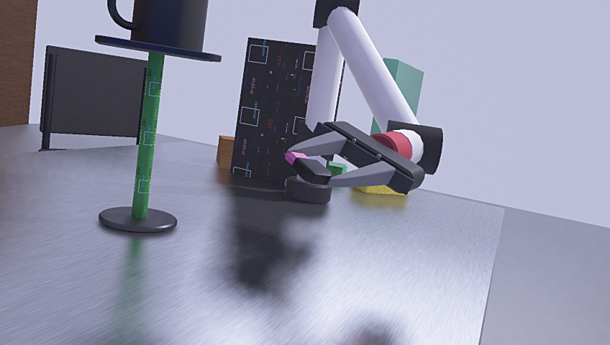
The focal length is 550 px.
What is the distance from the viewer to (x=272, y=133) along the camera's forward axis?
1.137 meters

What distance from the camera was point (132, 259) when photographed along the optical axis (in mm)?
588

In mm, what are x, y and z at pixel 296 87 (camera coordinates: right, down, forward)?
(-17, -170, 1105)

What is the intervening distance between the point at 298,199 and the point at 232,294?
477 mm

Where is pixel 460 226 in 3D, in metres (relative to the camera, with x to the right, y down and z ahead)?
(0.286, 0.098, 1.016)

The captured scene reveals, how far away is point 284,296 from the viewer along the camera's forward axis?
0.552 m

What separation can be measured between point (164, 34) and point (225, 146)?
0.605m

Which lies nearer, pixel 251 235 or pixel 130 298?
pixel 130 298

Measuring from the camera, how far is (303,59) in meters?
1.094

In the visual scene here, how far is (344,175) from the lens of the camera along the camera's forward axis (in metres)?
0.518

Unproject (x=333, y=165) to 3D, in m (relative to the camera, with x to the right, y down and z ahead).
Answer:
(0.068, -0.016, 1.328)

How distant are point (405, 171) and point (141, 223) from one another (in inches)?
13.15

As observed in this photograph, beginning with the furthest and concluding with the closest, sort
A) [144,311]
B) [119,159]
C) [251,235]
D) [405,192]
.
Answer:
[119,159]
[251,235]
[405,192]
[144,311]

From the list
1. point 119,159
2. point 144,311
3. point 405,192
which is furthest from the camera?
point 119,159

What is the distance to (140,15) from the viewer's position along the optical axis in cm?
66.7

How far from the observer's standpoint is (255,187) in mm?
1079

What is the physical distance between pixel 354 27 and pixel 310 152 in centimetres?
39.7

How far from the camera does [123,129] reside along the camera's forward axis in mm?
2308

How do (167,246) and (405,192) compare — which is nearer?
(405,192)

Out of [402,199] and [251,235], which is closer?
[251,235]

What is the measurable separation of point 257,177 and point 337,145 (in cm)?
57.1

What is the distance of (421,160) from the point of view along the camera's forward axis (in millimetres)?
743

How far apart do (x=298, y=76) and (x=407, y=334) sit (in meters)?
0.692
